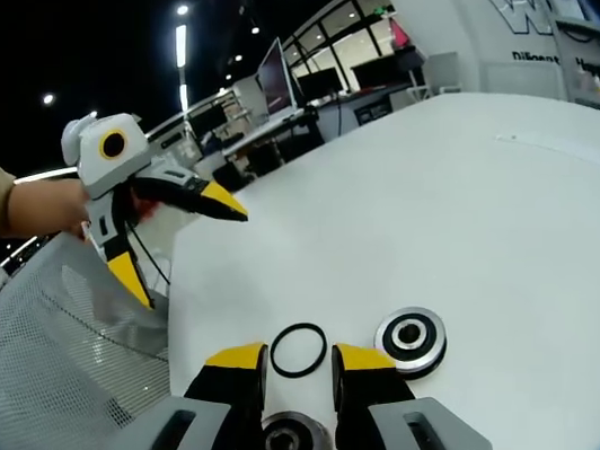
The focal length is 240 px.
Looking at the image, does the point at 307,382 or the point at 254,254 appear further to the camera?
the point at 254,254

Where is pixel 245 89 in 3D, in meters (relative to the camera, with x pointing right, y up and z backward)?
(-1.090, 2.701, -4.117)

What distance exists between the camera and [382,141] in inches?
18.59

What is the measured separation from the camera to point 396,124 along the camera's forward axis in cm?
56.1

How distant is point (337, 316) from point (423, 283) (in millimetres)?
69

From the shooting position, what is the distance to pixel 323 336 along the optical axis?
0.154 meters

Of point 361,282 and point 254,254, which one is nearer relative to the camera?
point 361,282

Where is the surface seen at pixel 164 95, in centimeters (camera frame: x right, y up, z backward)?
(-248.9, 238.0, -337.4)

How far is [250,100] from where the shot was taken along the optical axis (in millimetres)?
4173

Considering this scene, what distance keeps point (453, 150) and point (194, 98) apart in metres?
5.103

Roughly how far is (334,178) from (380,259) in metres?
0.223

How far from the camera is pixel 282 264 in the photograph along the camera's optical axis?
0.251 m

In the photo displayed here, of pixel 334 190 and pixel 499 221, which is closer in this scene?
pixel 499 221

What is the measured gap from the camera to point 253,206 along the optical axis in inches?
17.26

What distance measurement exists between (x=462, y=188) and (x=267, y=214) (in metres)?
0.284

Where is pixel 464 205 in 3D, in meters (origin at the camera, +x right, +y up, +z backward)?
(0.170, 0.020, -0.204)

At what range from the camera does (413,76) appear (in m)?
1.768

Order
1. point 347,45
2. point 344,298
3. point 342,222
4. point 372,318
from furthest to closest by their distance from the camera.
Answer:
point 347,45, point 342,222, point 344,298, point 372,318

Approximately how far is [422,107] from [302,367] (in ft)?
2.669

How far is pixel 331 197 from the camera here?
338 mm

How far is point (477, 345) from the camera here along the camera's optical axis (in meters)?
0.099

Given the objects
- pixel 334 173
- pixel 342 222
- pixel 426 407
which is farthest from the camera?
pixel 334 173

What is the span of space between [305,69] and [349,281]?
4.643 m
